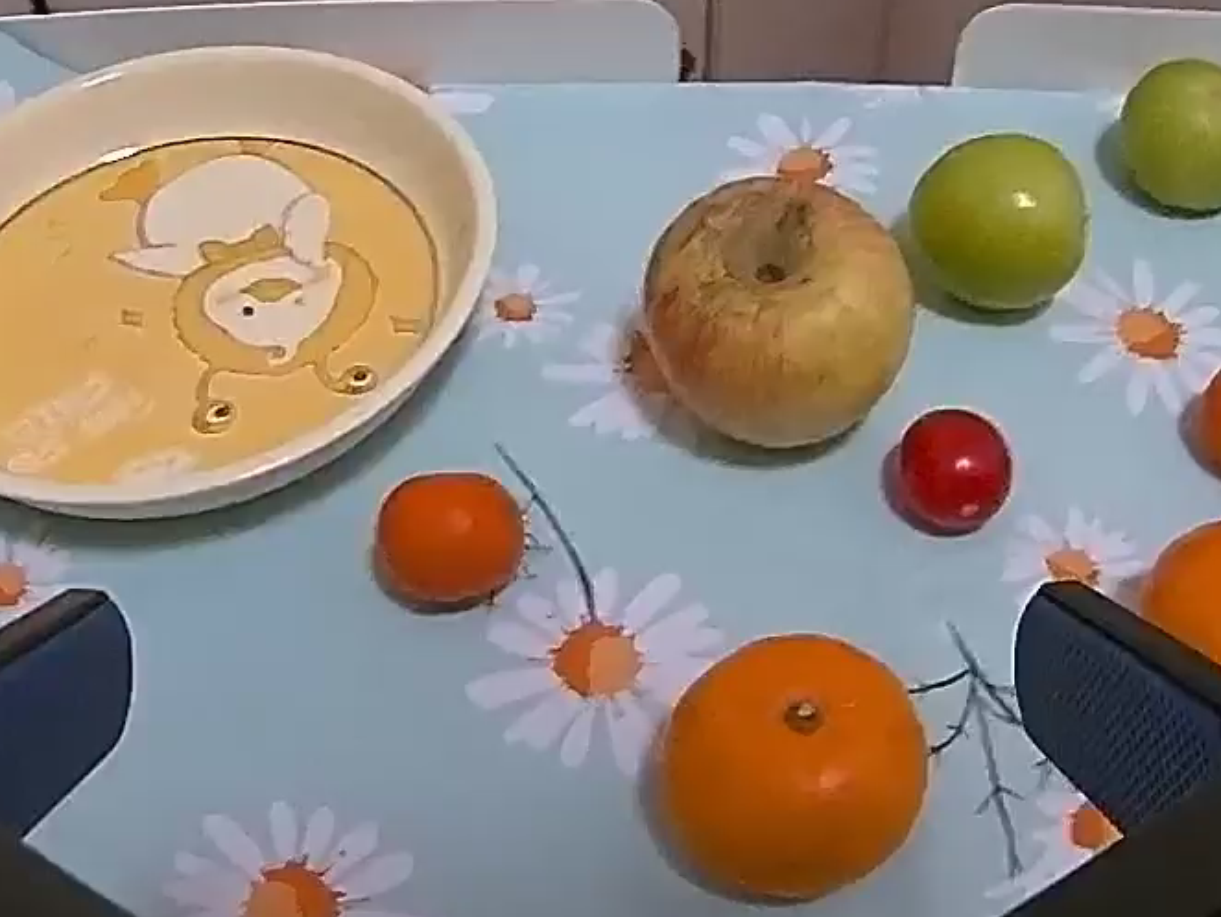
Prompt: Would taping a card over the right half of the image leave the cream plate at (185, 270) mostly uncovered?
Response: yes

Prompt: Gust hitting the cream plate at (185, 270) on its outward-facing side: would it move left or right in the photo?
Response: right

